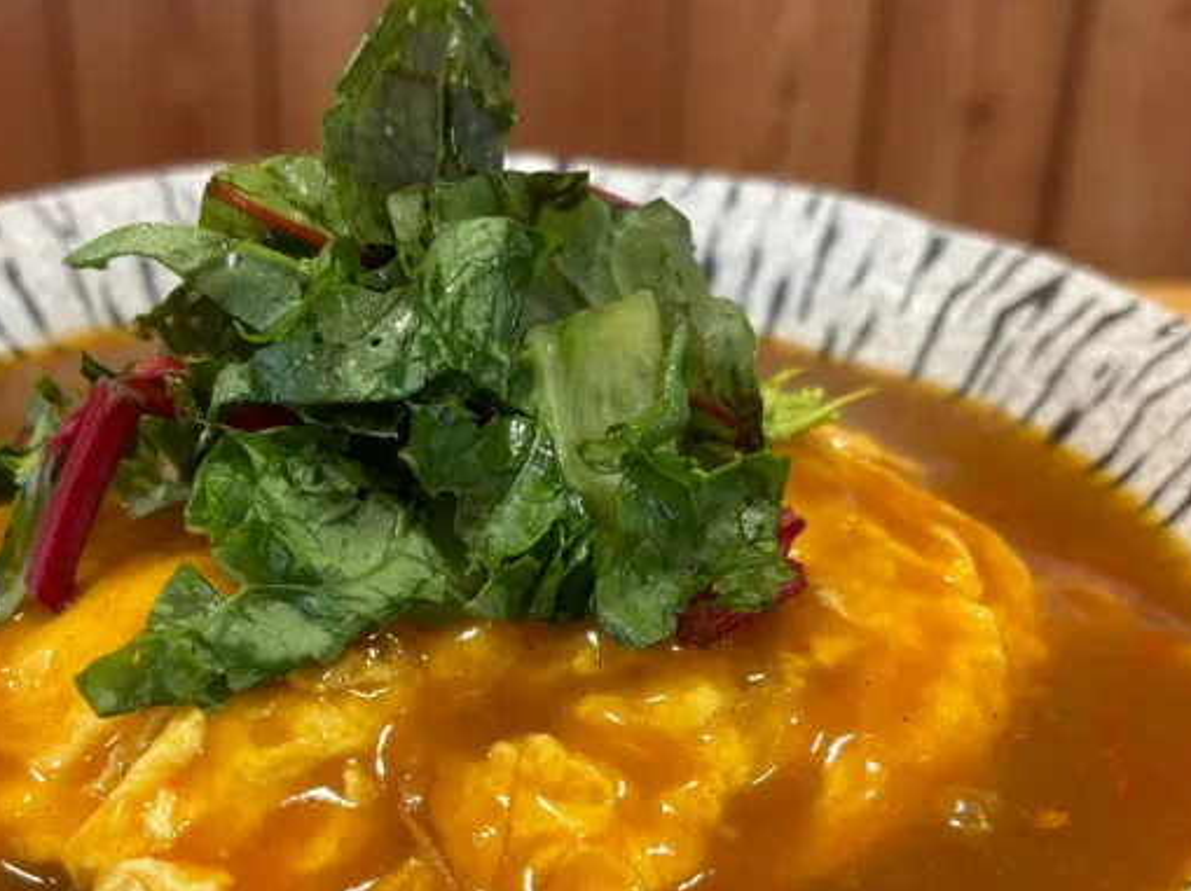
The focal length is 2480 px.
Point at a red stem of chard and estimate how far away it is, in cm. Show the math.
Position in the image: (83, 482)
Edges: (36, 602), (148, 361)
Size in the image = sqrt((148 - 36)^2 + (602 - 361)^2) = 266 px
True size: about 3.1 cm
Distance = focal length * true size / size in the image = 2480 * 3.1 / 266 = 28.9 cm
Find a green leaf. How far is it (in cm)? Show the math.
Position in the image: (281, 574)
Edges: (90, 705), (389, 499)
Size in the image = sqrt((389 - 90)^2 + (705 - 499)^2) = 363 px
True size: about 3.9 cm
Distance = focal length * true size / size in the image = 2480 * 3.9 / 363 = 26.6 cm
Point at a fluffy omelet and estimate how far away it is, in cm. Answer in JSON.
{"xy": [422, 747], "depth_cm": 27.0}
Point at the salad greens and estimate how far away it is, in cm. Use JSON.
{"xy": [408, 398], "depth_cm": 26.7}
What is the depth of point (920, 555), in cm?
30.1
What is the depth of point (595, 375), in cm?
26.7
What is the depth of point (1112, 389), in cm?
34.5
